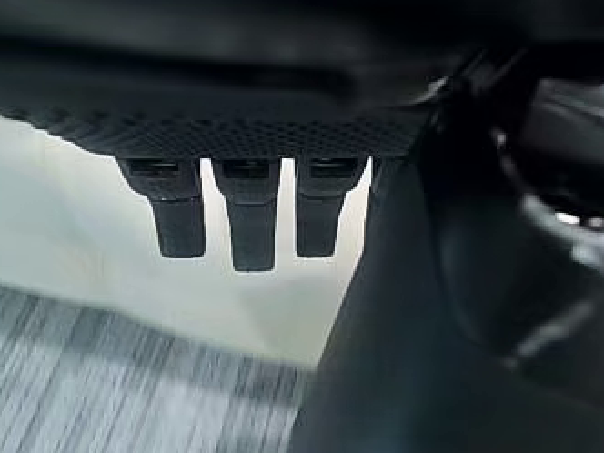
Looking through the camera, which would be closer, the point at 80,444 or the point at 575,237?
the point at 575,237

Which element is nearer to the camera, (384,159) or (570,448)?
(570,448)

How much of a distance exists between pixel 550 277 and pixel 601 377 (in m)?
0.01

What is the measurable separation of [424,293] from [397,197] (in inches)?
0.58

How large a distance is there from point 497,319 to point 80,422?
2.196 ft

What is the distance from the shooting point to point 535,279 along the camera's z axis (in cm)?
6.2

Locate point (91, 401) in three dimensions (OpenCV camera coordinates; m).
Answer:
(-0.243, 0.202, 0.646)

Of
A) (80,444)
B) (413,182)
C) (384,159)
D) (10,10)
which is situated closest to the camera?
(10,10)

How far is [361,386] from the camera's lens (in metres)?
0.08

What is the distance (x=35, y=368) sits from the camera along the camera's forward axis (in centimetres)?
65.1

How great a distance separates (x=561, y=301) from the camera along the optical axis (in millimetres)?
61

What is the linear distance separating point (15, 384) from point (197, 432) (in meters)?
0.22

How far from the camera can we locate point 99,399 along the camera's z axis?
25.48 inches

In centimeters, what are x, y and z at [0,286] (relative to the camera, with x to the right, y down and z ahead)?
(-36.4, 7.2, 67.2)

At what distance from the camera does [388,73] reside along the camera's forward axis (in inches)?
2.38

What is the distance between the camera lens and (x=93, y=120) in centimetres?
7.8

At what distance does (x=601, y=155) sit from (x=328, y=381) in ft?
0.18

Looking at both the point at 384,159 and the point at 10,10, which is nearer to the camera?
the point at 10,10

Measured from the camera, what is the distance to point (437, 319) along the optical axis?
0.232ft

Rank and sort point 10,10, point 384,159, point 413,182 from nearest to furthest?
point 10,10 → point 413,182 → point 384,159

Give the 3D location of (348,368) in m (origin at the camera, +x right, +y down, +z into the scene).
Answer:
(0.007, 0.022, 0.088)

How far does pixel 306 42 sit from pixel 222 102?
0.02 metres

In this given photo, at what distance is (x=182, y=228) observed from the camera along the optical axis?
15.8 cm
